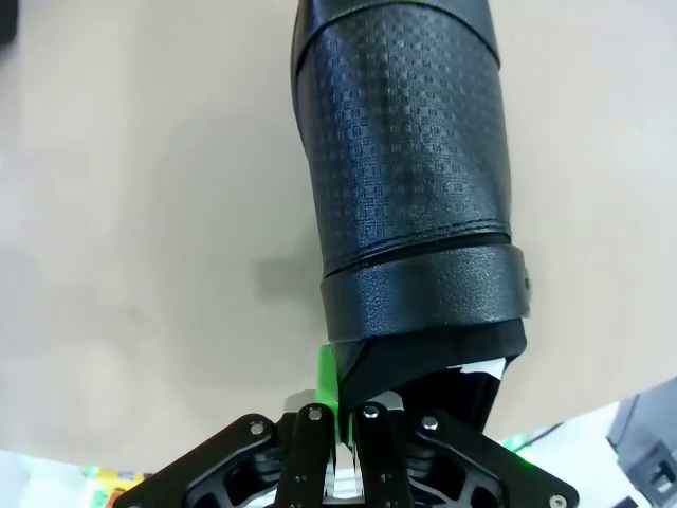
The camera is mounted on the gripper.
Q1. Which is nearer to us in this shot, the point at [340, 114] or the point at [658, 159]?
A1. the point at [340, 114]

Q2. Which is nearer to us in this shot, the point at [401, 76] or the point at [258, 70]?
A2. the point at [401, 76]

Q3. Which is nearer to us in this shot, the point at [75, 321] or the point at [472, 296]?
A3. the point at [472, 296]

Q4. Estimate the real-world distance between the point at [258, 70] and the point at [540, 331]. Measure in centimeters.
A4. 27.6 centimetres

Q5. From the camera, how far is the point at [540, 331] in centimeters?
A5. 27.4 centimetres

